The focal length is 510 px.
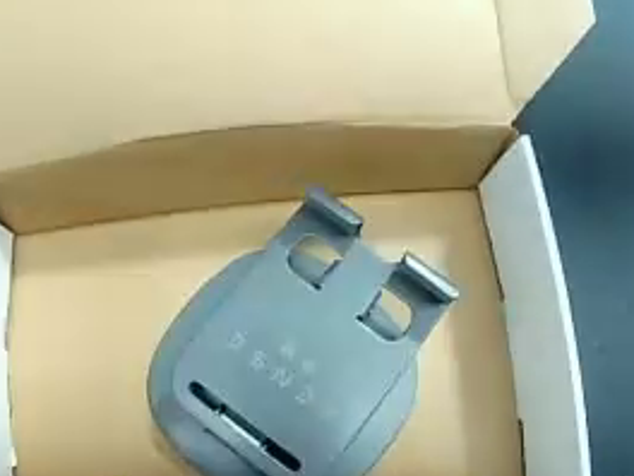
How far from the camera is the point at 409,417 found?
0.525 ft

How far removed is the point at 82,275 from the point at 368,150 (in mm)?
110

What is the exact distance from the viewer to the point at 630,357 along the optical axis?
173mm

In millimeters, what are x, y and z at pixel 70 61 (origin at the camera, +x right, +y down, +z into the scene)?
(-78, -60, 144)

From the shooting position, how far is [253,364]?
145 mm

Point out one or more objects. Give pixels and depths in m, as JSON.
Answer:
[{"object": "grey phone stand", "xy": [286, 381], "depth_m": 0.144}]

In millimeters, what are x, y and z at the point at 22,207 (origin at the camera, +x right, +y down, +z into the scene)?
(-107, -14, 163)

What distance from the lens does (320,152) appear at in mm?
165

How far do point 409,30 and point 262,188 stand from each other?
7.4 centimetres

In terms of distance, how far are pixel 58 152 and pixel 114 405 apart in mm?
86

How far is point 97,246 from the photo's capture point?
17.5 centimetres

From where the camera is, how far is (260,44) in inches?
5.91

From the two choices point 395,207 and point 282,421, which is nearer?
point 282,421

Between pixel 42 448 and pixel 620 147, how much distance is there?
27.2 centimetres

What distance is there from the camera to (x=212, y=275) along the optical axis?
0.173 metres

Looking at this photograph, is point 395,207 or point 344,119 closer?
point 344,119

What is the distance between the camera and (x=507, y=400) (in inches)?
6.43
